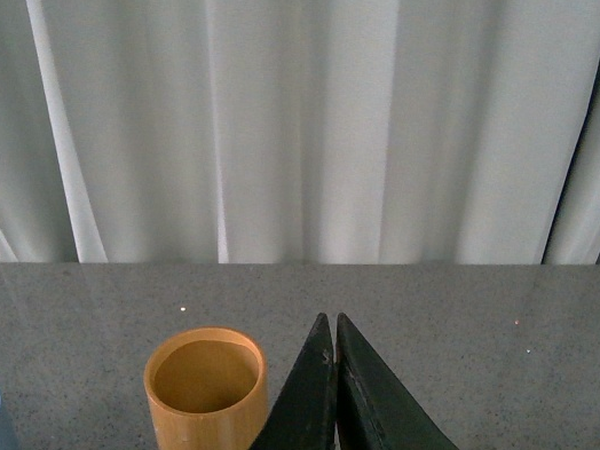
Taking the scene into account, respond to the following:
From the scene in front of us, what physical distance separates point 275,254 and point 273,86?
0.235 metres

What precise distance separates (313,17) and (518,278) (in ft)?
1.379

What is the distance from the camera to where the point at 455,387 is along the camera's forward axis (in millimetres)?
452

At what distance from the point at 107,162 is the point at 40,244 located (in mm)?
183

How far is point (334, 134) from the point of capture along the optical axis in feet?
1.826

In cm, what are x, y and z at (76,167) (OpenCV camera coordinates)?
(-27.4, -7.0, 54.4)

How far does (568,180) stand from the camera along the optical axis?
0.603 meters

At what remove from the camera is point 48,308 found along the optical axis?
548 millimetres

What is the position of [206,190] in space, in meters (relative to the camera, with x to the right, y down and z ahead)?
(-0.127, -0.047, 0.616)

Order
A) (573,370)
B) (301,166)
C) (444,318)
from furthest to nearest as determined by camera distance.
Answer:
1. (301,166)
2. (444,318)
3. (573,370)

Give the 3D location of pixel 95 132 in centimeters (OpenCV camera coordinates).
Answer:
(-24.2, -11.0, 52.8)

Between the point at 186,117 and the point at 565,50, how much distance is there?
0.440m

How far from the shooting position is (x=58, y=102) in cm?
49.7

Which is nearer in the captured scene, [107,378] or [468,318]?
[107,378]

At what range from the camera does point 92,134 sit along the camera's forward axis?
52.8cm

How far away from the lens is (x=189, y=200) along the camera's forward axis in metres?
0.631

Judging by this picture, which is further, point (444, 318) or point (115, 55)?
point (444, 318)

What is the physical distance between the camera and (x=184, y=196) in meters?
0.626

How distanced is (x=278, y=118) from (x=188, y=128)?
0.392 ft

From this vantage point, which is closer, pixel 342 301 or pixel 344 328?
pixel 344 328

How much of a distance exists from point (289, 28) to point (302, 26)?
0.017 m

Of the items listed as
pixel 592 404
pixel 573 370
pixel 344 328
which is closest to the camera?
pixel 344 328

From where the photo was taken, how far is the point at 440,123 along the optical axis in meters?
0.556
